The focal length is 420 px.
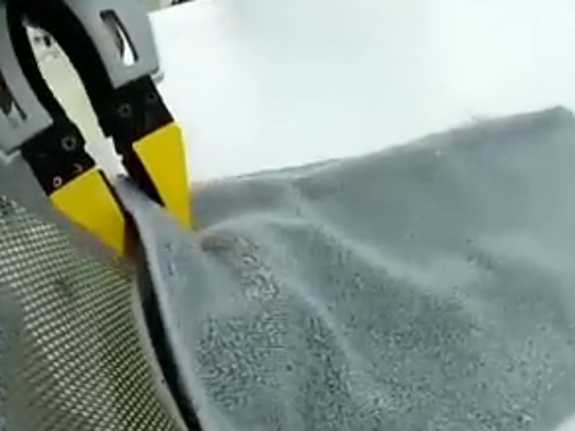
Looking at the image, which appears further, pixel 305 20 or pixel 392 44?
pixel 305 20

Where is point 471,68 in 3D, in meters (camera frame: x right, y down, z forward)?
(0.190, -0.161, 0.390)

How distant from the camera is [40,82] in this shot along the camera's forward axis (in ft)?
0.451

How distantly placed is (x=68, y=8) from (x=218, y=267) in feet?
0.403

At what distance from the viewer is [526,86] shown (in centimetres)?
36.8

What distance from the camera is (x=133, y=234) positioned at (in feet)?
0.500

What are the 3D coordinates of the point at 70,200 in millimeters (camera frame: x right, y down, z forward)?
(-78, -8, 139)

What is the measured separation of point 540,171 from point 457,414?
0.176 metres

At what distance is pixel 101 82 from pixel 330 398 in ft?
0.479

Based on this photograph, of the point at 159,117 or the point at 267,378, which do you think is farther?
the point at 159,117

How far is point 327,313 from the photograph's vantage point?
0.496 feet

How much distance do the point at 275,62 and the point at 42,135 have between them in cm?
30.9

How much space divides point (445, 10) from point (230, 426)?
64.3 centimetres

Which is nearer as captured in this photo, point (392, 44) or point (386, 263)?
point (386, 263)

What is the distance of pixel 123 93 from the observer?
152mm

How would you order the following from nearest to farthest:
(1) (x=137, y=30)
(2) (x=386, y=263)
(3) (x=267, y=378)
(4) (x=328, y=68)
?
(3) (x=267, y=378), (1) (x=137, y=30), (2) (x=386, y=263), (4) (x=328, y=68)

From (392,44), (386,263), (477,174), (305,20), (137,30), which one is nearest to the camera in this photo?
(137,30)

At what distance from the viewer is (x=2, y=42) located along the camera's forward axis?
4.77 inches

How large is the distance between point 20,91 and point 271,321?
4.90 inches

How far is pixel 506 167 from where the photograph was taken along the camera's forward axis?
234mm

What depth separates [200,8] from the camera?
0.610m

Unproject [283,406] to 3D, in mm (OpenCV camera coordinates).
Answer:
(-1, 57, 118)

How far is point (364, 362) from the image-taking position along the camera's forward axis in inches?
5.60
